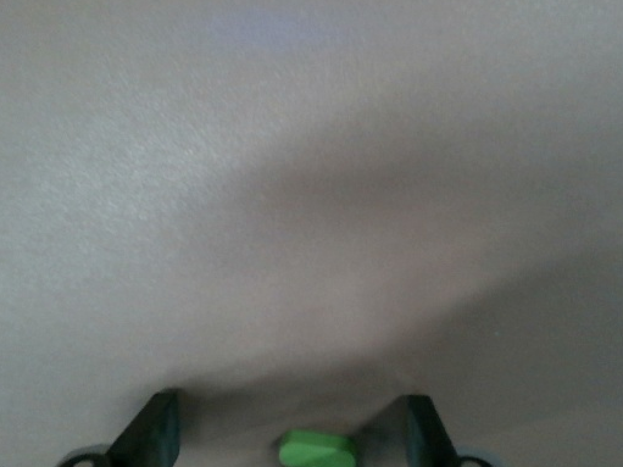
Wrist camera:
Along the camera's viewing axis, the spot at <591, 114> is 135mm out.
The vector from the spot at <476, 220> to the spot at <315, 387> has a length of 73mm.
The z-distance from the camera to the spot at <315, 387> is 150mm.
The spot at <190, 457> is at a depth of 156mm.
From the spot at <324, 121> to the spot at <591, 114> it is 78mm.
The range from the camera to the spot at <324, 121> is 140mm.
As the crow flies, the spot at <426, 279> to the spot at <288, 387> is 56mm.
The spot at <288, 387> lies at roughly 151mm from the camera.
